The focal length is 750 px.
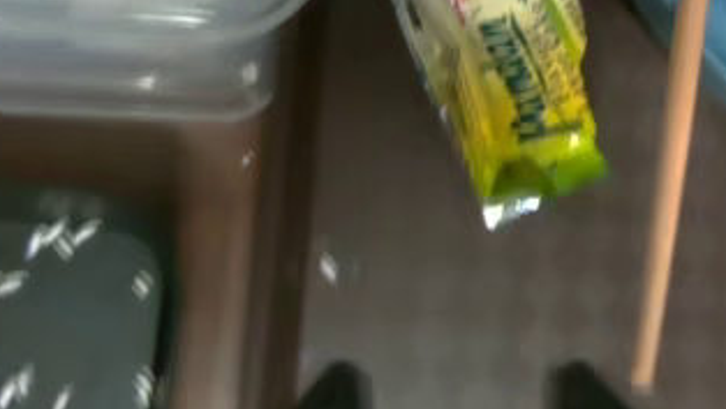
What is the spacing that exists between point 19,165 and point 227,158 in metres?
0.056

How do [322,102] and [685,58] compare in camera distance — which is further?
[322,102]

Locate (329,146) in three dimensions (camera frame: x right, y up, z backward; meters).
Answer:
(-0.009, 0.018, -0.228)

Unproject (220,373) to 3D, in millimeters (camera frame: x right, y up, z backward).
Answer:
(-39, -47, -223)

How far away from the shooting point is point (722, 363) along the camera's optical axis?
240mm

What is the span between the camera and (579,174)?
0.219 meters

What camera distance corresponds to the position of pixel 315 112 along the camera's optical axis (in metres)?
0.228

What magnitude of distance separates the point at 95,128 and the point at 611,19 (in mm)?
164

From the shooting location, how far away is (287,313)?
0.739 ft

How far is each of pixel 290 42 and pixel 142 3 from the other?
10.0cm

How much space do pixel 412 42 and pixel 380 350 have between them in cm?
9.3

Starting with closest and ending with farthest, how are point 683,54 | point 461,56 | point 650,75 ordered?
point 683,54
point 461,56
point 650,75

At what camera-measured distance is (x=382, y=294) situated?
0.750 feet

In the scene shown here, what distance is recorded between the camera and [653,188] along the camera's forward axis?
0.239 m

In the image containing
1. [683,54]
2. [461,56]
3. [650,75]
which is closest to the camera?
[683,54]

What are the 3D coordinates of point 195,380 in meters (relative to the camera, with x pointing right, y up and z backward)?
(-0.046, -0.048, -0.222)

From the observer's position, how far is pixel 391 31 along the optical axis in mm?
231

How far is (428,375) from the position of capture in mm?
229

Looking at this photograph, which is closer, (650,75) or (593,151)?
(593,151)

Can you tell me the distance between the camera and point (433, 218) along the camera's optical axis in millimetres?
231

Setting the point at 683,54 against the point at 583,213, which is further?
the point at 583,213

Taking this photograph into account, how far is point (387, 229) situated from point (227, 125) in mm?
56
